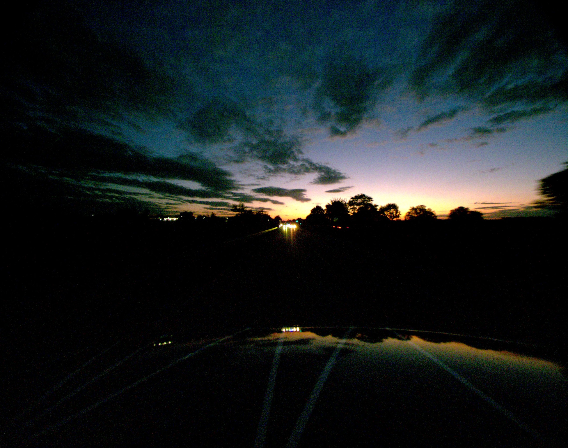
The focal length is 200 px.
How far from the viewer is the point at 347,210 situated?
75551mm

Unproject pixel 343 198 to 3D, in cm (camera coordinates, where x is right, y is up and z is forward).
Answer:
(2253, 1077, 7713)

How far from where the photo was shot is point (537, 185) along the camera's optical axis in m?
21.3

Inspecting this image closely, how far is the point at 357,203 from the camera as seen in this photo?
2191 inches

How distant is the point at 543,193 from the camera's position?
19.1 m

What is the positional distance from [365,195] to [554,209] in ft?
121

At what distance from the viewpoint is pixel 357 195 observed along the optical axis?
60.2 metres

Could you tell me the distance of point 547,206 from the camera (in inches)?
806

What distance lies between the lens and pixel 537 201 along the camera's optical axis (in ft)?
67.1

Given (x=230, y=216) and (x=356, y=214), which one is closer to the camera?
(x=356, y=214)

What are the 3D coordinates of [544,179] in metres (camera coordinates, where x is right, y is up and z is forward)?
(26.08, 4.74, 20.07)

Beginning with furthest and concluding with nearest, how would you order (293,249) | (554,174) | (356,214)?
(356,214) > (554,174) > (293,249)

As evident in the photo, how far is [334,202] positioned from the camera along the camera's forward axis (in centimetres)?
7571

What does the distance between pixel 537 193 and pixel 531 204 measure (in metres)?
1.87

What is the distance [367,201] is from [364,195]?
2.34 meters

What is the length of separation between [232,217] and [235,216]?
133 centimetres

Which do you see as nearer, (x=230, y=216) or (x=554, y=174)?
(x=554, y=174)

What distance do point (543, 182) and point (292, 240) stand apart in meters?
23.5

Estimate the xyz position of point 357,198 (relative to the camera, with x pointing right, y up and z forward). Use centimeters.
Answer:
(2166, 841, 5962)

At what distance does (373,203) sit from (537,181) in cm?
3715

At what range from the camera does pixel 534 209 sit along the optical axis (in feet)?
68.2

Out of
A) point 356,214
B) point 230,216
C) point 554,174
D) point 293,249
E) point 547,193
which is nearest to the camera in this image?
point 293,249

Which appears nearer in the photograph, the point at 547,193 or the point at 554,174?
the point at 547,193
